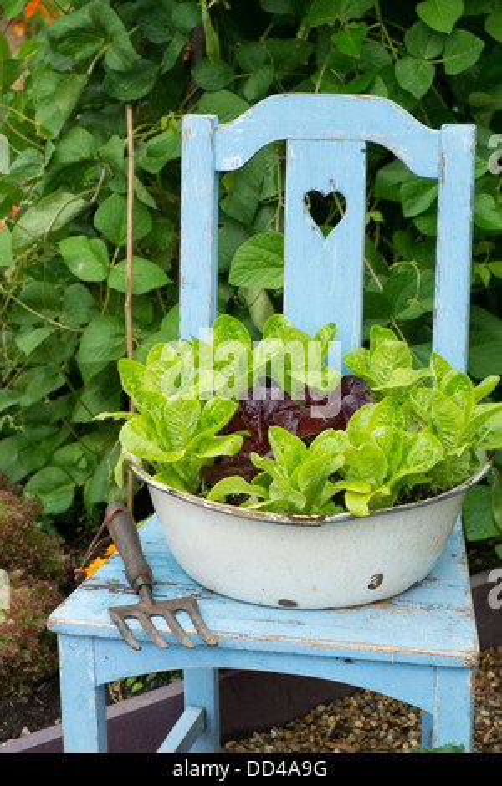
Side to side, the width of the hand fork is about 0.3 feet.
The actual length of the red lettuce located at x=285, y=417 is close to 0.6 feet.
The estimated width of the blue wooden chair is 1.2 feet.
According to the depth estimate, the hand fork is 4.7 feet from the camera.
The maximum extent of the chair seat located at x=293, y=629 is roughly 1.2 feet.
